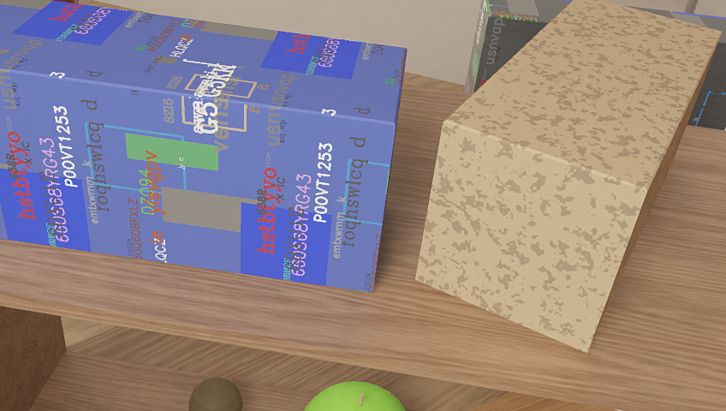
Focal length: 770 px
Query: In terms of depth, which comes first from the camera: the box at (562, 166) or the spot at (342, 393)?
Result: The box at (562, 166).
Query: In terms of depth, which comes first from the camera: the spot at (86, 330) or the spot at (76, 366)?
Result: The spot at (76, 366).
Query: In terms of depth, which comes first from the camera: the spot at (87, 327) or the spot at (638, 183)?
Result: The spot at (638, 183).
